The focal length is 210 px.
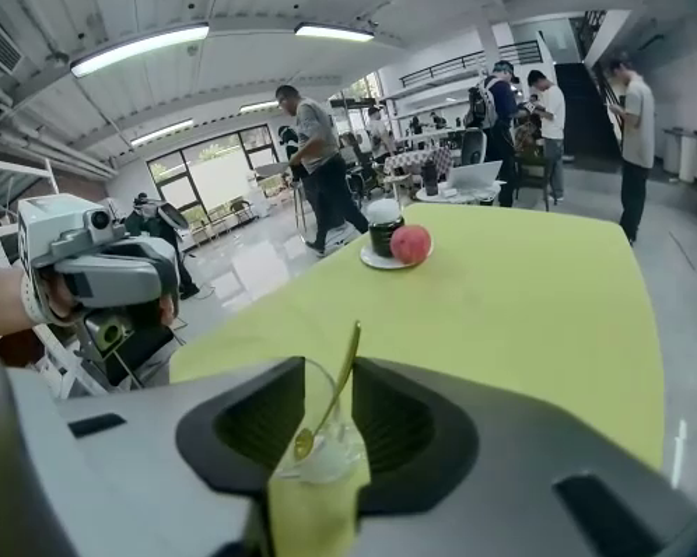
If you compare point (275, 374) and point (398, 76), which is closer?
point (275, 374)

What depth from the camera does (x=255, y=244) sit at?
9.721ft

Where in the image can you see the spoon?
[335, 399]

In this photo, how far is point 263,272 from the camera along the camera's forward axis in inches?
84.97

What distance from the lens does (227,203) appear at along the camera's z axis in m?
3.64

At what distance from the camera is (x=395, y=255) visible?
1.223 ft

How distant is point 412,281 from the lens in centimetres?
34.5

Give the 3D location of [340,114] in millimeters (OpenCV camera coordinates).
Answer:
(-104, -3396, 3600)

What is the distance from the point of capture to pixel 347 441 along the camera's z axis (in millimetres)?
177

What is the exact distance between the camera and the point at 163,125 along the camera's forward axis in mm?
1919

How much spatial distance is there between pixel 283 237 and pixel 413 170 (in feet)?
6.52

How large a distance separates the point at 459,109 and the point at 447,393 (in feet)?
12.08

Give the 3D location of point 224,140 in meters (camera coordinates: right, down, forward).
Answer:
(-2.395, -2.649, 3.158)

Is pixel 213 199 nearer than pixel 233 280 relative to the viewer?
No

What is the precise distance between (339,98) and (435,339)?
4.95 metres

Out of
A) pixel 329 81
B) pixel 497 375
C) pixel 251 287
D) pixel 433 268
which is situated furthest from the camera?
pixel 329 81

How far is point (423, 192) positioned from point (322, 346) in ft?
3.69

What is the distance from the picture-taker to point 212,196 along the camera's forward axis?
3408 mm
